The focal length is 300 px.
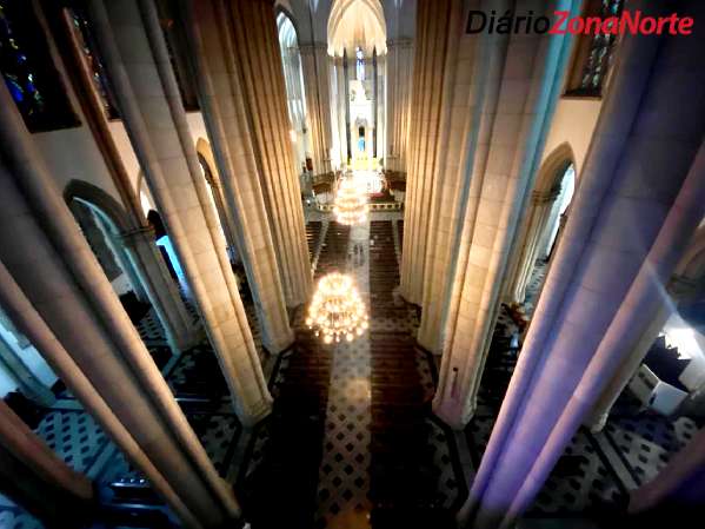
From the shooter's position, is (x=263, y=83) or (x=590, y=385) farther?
(x=263, y=83)

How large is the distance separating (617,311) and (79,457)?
1056cm

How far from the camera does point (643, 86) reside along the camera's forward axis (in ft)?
7.10

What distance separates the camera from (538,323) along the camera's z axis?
10.4 ft

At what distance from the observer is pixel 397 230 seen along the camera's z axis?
16738mm

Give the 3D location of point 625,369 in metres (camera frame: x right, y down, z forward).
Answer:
(5.48, 2.10, 6.12)

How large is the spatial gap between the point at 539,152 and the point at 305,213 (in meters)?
16.1

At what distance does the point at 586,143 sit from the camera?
20.5 ft

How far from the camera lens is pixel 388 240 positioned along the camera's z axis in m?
15.8

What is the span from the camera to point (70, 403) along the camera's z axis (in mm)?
8409

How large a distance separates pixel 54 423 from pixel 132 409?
7.15 metres

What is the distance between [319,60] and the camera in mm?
20731

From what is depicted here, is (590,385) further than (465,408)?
No

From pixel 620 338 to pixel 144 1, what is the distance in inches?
259

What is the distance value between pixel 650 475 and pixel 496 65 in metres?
8.30

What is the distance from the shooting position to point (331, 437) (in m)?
7.08

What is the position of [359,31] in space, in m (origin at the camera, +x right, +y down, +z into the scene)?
(0.68, -22.09, 28.86)

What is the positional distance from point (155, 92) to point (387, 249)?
38.6 feet

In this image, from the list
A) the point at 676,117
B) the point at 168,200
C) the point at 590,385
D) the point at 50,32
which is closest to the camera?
the point at 676,117

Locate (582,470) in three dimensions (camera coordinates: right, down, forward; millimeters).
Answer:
(4745, 4257, 6301)

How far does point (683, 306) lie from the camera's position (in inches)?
321

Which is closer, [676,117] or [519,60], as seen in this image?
[676,117]

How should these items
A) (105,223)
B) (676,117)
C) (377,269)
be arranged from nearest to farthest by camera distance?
(676,117) < (105,223) < (377,269)
